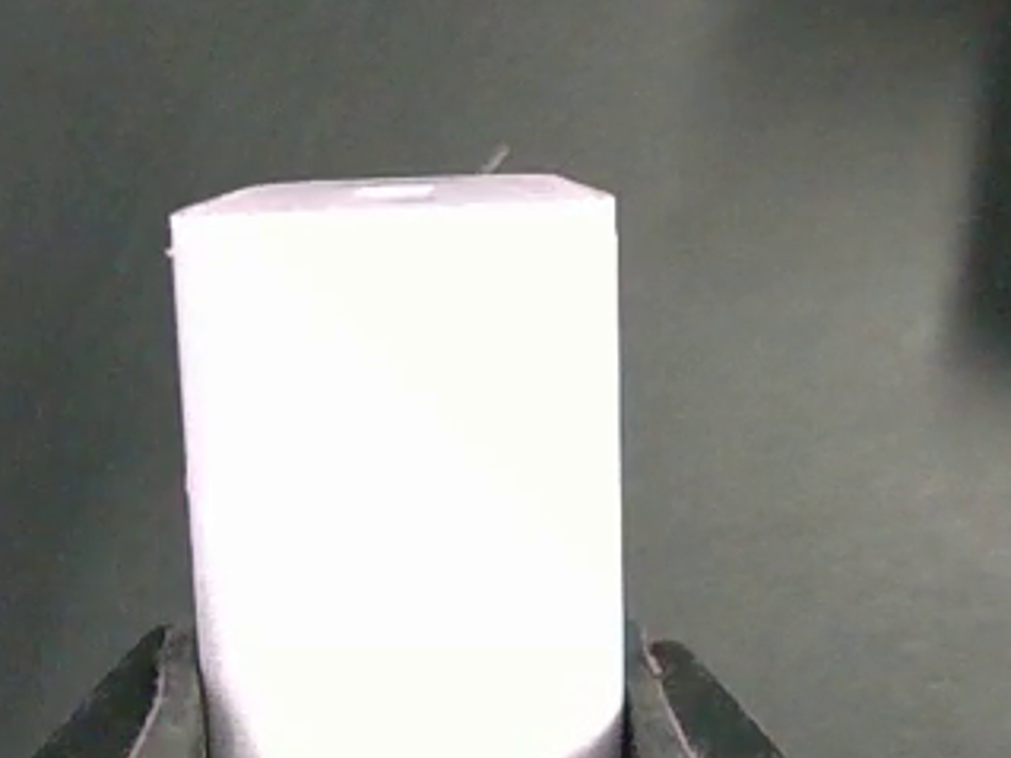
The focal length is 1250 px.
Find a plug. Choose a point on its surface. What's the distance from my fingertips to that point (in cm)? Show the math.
Where the fingertips would meet: at (423, 705), depth ~ 9.6 cm
Plug: at (400, 553), depth ~ 8.1 cm
Forward = object depth - fingertip depth = 8.1 - 9.6 = -1.5 cm
Right of the fingertips ~ -0.2 cm
Down from the fingertips ~ -1.5 cm
Distance = sqrt(forward**2 + right**2 + down**2) = sqrt((-1.5)**2 + (-0.2)**2 + (-1.5)**2) = 2.1 cm
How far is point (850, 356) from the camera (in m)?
0.202
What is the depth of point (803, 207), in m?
0.203
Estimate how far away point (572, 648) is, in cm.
8.1
